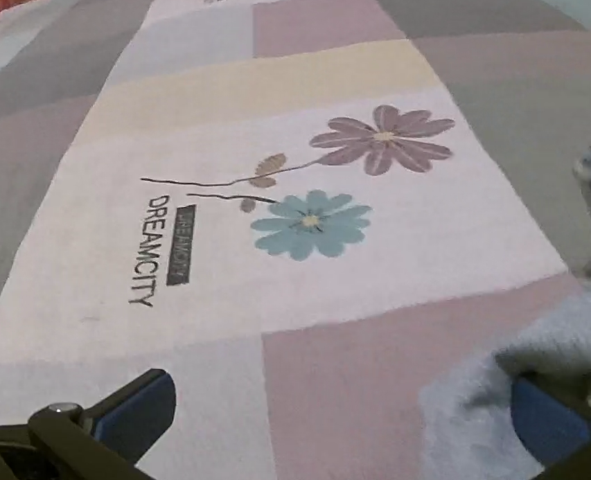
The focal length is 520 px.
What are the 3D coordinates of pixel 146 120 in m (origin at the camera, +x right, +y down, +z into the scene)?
(-0.136, -0.108, 0.451)

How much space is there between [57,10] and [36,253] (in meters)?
0.911

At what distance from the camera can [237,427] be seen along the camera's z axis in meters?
0.216

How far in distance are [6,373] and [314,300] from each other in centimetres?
17.7

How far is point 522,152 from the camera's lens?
13.62 inches

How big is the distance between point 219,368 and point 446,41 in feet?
1.455

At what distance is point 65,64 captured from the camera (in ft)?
2.092

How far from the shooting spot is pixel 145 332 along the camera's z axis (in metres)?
0.263

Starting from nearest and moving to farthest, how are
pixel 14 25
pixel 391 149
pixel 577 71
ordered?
pixel 391 149, pixel 577 71, pixel 14 25

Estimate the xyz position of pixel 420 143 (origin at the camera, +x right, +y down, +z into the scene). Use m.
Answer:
(0.090, -0.071, 0.366)

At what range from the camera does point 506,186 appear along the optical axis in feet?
1.044

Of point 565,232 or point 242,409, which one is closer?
point 242,409

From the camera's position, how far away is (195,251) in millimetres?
306

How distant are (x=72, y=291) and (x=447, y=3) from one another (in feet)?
1.976

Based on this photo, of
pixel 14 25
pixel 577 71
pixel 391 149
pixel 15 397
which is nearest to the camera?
pixel 15 397

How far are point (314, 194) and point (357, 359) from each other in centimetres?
13.2

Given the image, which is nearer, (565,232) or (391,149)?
(565,232)

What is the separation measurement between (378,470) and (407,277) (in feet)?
0.362

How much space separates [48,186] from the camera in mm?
391

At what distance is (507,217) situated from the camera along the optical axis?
0.968ft

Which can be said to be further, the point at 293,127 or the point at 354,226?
the point at 293,127

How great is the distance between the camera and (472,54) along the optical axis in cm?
48.6

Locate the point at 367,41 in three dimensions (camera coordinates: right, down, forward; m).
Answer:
(0.075, -0.217, 0.536)
